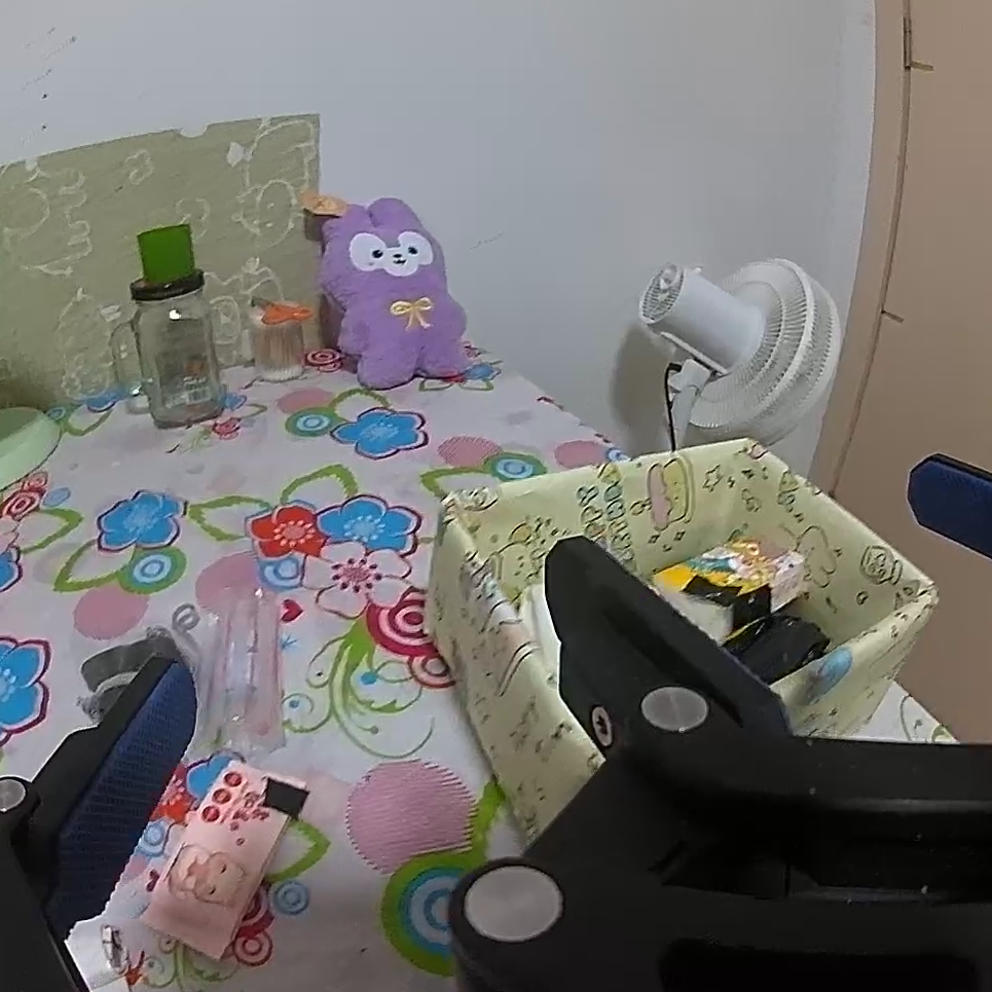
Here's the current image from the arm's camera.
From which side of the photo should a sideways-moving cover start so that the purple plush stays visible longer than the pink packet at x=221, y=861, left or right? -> left
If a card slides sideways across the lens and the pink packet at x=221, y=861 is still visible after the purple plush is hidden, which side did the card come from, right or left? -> right
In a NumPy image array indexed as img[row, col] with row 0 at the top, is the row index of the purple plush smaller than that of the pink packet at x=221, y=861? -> yes
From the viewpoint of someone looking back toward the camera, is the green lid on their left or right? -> right
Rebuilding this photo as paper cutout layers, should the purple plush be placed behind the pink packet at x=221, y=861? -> yes
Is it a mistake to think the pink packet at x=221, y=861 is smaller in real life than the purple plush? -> no
